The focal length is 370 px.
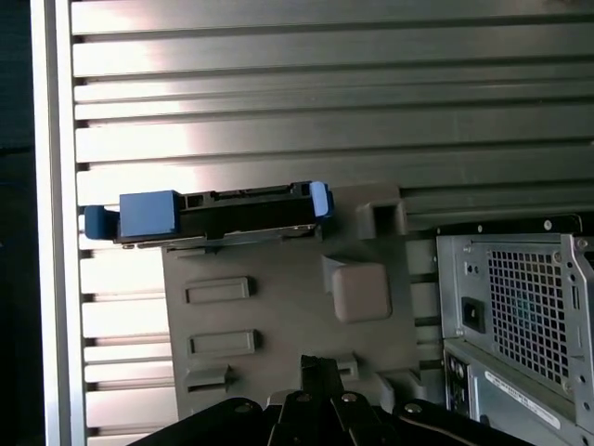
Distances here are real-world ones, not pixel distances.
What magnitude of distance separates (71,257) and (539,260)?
36.5cm

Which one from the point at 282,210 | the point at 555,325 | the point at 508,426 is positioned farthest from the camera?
the point at 508,426

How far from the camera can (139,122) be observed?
334 mm

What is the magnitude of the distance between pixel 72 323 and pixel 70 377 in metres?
0.048

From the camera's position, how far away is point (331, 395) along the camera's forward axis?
120 millimetres

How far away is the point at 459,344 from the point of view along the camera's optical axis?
0.305 m

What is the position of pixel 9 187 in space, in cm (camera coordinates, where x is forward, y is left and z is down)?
(109.2, 86.6, -12.1)

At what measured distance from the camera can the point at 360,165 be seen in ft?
1.105

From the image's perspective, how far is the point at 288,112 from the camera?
33.7cm

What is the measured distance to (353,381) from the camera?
325mm

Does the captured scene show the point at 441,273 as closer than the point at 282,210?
No

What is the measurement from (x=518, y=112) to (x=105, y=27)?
39.3cm

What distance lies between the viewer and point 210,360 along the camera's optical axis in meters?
0.320

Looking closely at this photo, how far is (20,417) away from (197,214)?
1310 mm

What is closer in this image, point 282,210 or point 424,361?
point 282,210

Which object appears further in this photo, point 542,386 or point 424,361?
point 424,361

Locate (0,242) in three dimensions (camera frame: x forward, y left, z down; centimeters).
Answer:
(108.7, 89.0, 4.3)

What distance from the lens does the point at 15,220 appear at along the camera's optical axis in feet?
3.574

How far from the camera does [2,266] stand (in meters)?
1.084

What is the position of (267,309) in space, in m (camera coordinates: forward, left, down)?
(0.324, 0.026, 0.072)

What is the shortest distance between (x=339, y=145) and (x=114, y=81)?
215 mm

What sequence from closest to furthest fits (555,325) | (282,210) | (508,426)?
(282,210) → (555,325) → (508,426)

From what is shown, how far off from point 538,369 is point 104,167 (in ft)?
1.210
